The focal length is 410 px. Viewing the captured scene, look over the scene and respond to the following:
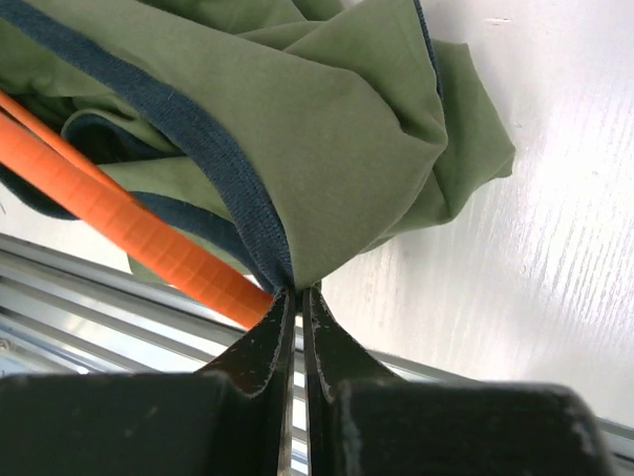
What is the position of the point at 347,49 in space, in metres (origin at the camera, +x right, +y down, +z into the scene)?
(0.012, -0.074, 0.161)

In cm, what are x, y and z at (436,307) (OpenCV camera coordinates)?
(6.3, 3.7, 21.8)

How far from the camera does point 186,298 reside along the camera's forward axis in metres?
0.286

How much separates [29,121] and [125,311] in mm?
151

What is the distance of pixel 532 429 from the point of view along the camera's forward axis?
1.25 inches

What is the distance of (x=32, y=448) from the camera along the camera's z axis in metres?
0.030

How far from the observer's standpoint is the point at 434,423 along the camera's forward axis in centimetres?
3.2

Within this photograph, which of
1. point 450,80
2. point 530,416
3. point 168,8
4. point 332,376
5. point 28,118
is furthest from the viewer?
point 28,118

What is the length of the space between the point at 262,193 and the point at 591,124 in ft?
0.477

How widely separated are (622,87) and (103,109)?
0.249 m

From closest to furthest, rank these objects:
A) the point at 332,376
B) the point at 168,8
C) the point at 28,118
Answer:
the point at 332,376 < the point at 168,8 < the point at 28,118

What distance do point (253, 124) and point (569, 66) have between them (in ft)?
0.454

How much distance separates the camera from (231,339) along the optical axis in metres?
0.274

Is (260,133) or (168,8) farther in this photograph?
(168,8)

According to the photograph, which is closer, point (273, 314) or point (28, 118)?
point (273, 314)

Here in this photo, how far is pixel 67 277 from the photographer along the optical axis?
329 millimetres

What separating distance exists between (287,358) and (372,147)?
88 millimetres

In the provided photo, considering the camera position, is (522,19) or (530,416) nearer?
(530,416)

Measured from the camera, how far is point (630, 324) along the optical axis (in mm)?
186

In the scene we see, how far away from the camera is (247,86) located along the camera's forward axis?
5.89 inches

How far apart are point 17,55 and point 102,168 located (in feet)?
0.245

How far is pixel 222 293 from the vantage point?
138 millimetres

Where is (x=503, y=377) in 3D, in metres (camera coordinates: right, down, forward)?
(0.096, 0.072, 0.211)
